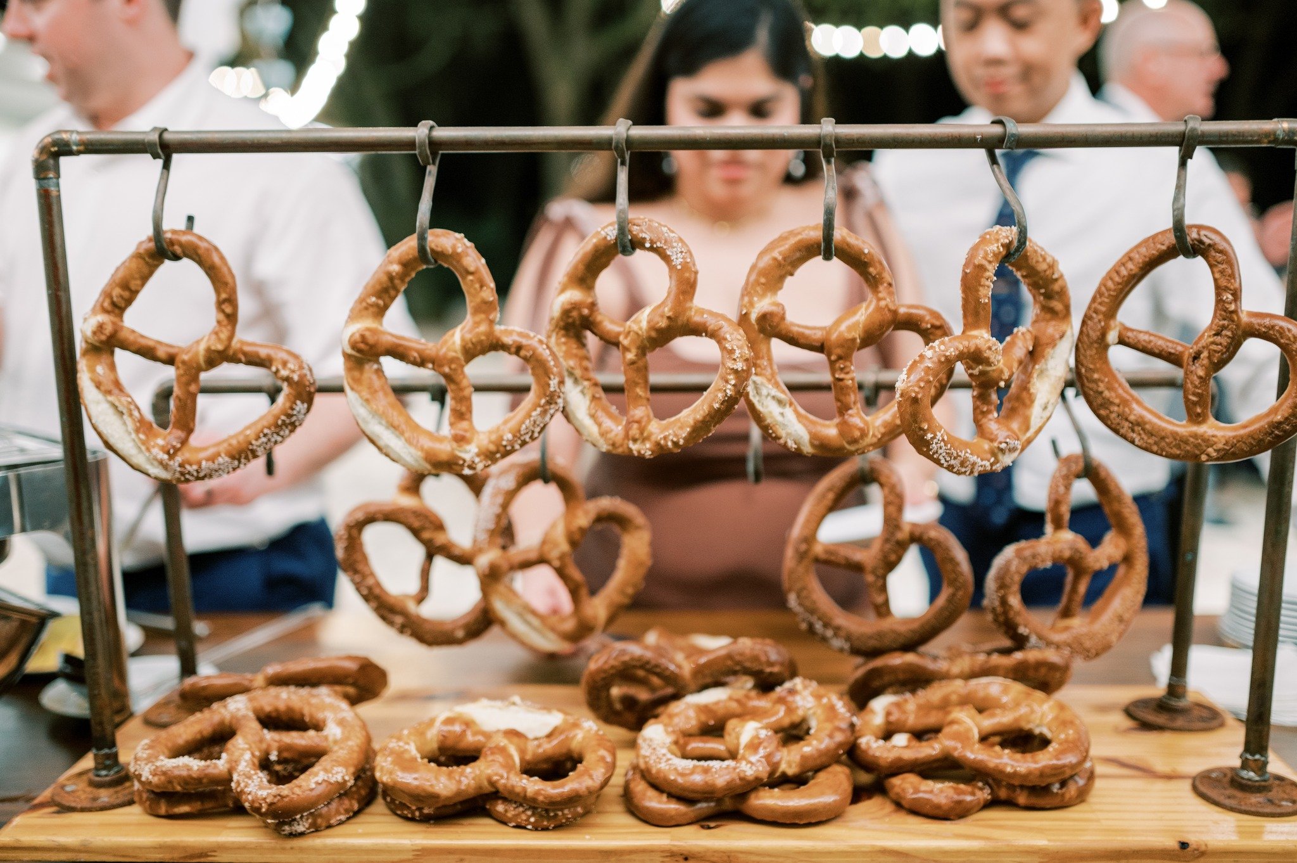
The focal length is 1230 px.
<question>Estimate, in the real 3D scene, the distance from the vertical metal post at (x=81, y=519) to the metal hook at (x=428, y=185). Give it in inches.</question>
<answer>12.0 inches</answer>
<question>Estimate, in the real 3D scene, the distance from the hanging pretzel at (x=992, y=362) to the blue necktie at (x=1002, y=331). Give it in inches.</question>
<answer>21.8 inches</answer>
<question>Estimate, in the real 3D scene, the distance from the blue jeans at (x=237, y=576) to the spot at (x=730, y=16). Give it in inches.</question>
<answer>29.0 inches</answer>
<question>Estimate, in the real 3D scene, the distance from the spot at (x=722, y=59) to the pretzel at (x=188, y=369). Give it in inches.</question>
<answer>23.3 inches</answer>
